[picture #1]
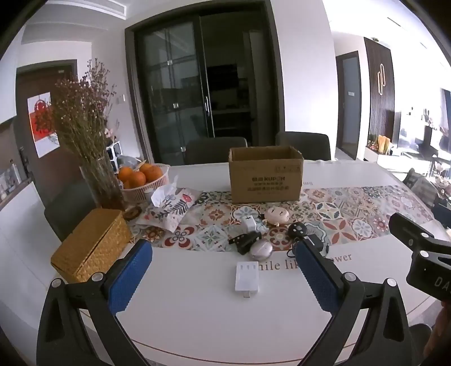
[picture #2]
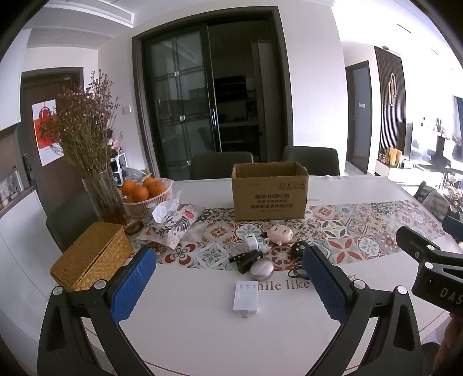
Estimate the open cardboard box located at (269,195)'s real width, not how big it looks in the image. 0.230 m
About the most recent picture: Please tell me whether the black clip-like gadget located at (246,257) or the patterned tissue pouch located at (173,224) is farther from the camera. the patterned tissue pouch
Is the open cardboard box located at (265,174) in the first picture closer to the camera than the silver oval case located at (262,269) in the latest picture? no
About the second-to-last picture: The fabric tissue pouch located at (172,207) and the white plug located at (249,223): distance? 0.236 m
